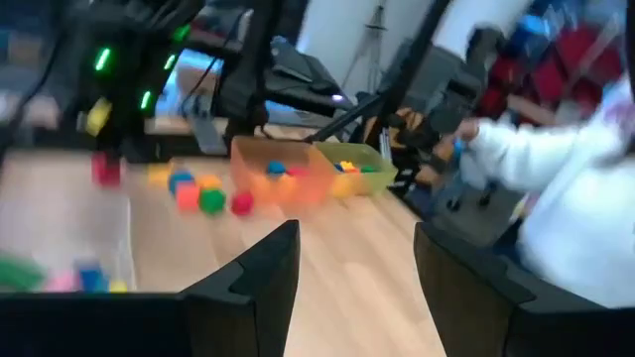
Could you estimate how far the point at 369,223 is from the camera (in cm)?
64.8

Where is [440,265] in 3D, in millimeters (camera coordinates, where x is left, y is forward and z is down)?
(-32, 85, 22)

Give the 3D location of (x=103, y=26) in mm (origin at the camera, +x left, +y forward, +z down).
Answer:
(208, 305, -150)

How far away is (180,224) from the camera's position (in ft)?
1.555

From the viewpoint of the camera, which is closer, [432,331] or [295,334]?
[295,334]

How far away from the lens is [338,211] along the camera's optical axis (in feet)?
2.124

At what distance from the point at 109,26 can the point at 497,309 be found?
0.388 m

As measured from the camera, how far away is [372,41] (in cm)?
233.3

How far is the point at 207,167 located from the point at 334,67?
6.474 feet

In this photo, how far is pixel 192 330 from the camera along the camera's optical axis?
39 millimetres

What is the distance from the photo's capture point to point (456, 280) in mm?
77

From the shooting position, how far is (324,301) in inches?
17.76

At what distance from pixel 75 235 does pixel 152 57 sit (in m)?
0.240

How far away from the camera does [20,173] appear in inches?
17.45

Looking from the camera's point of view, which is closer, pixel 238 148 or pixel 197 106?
pixel 238 148

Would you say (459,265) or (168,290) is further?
(168,290)

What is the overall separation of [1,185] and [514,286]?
0.577 meters
